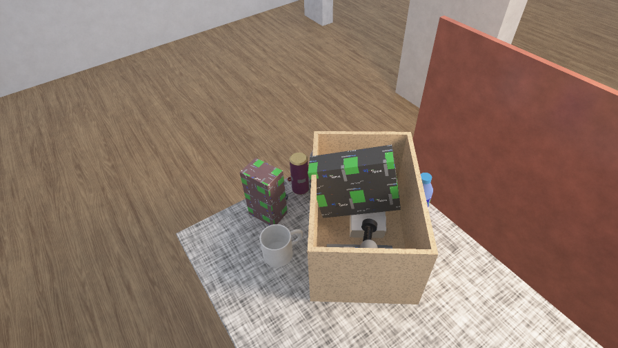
The distance of the can seen at (299, 173) from the mug seen at (276, 241) is about twenty centimetres.
When the can seen at (299, 173) and the box seen at (356, 181) are compared by distance to the camera, the closer is the box.
A string stretched from pixel (296, 192) to the box seen at (356, 181) would measure twenty-eight centimetres.
Relative to the camera, pixel (322, 193) sits at a depth of ninety-five centimetres.
